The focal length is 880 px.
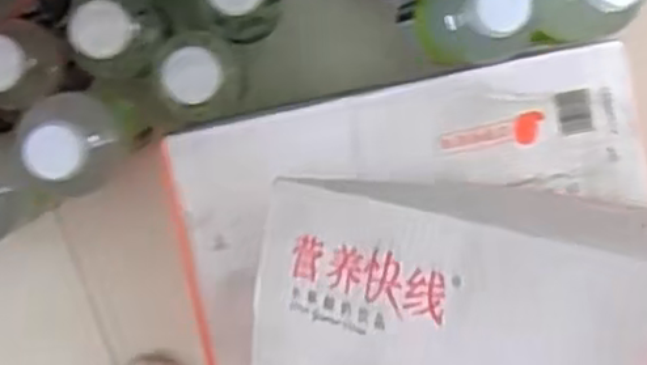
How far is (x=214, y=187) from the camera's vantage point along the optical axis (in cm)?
63.8

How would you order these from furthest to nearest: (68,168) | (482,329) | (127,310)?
(127,310), (68,168), (482,329)

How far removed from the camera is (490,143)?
2.123ft

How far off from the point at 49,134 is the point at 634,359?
0.388 metres

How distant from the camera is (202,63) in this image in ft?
1.996

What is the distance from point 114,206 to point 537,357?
0.535 meters

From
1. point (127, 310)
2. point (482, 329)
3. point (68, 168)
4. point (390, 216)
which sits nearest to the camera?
point (482, 329)

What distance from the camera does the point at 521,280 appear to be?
39.5 centimetres

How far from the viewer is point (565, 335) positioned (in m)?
0.377

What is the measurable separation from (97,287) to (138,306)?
0.142 feet

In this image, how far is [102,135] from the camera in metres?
0.649

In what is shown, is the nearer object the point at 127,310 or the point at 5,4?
the point at 5,4

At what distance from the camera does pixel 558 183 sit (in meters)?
0.656

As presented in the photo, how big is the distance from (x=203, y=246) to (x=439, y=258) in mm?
257

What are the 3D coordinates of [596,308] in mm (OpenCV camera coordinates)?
(111, 51, 368)

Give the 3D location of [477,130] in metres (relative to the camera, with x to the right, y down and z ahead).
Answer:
(0.112, -0.038, 0.646)

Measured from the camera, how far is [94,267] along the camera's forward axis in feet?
2.764

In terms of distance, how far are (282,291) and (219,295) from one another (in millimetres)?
160

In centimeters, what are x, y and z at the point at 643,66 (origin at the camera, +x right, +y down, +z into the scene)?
(31.0, -11.3, 86.3)

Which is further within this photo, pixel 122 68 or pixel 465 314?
pixel 122 68

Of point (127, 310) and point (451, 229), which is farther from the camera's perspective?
point (127, 310)

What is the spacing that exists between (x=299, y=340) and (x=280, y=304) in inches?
0.94

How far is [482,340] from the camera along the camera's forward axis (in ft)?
1.337
